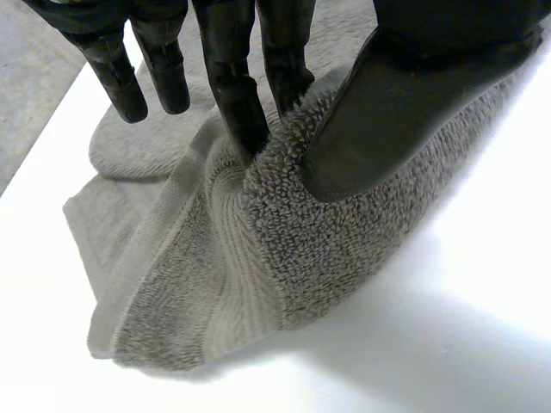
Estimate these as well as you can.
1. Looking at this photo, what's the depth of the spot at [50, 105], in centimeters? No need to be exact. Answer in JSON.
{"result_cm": 58}
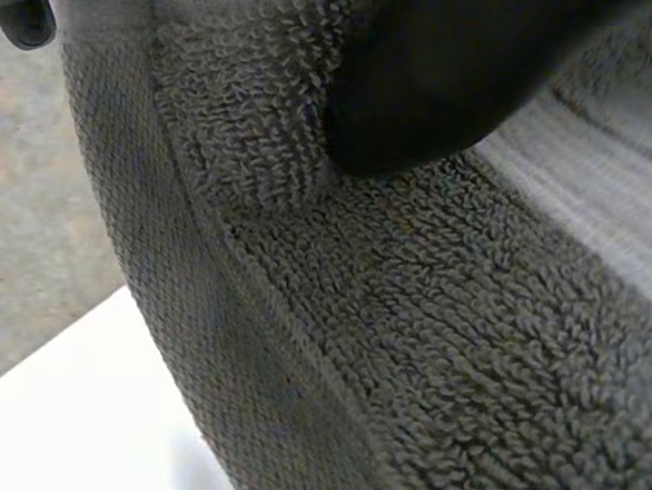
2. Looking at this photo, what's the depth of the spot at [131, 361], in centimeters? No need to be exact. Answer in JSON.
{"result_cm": 37}
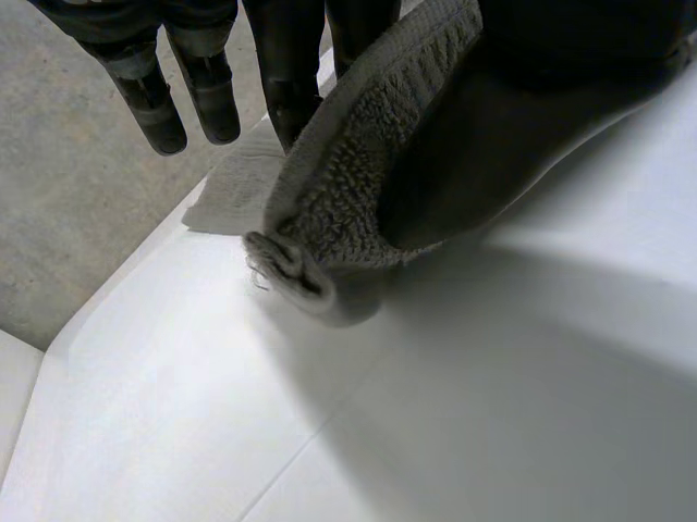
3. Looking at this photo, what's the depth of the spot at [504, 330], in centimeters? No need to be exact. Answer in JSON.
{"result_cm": 12}
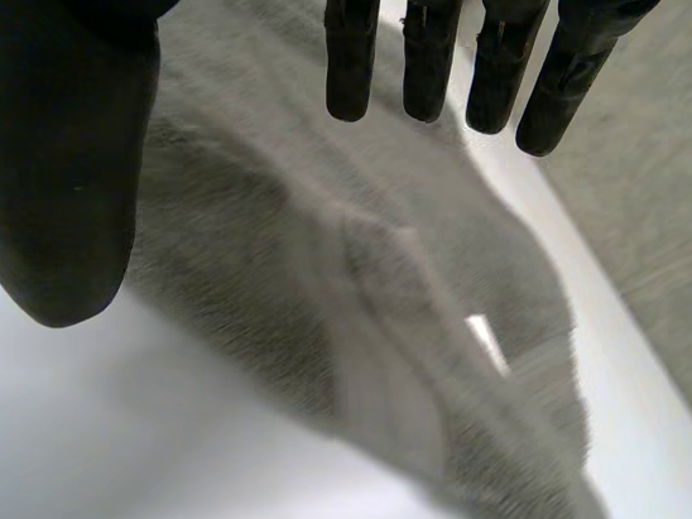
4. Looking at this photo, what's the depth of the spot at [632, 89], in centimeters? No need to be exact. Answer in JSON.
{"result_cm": 64}
